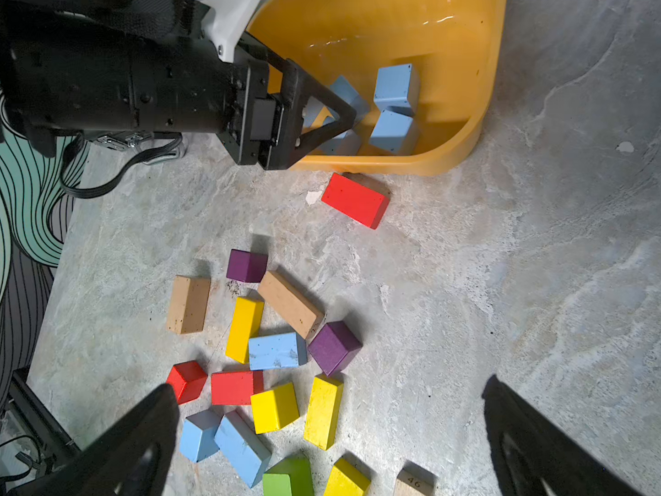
[request] As seen in the frame, should the purple cube at <335, 345> be carried up or down to reach the green block at <289, 476>?
[reply] down
[request] In the picture, does the green block at <289, 476> sit to the left or to the right of the jaws of the gripper?
[reply] left
[request] Is a 5 cm forward movement of the gripper going to undershoot the green block at <289, 476> with the fingertips?
[reply] Yep
[request] How far should the yellow bar at <322, 412> move left/right, up/down and forward/back, in the camera's frame, to reach where the purple cube at <335, 345> is? [centimeters] Use signs: + is right and down and forward.
[reply] [1.0, -5.9, -1.3]
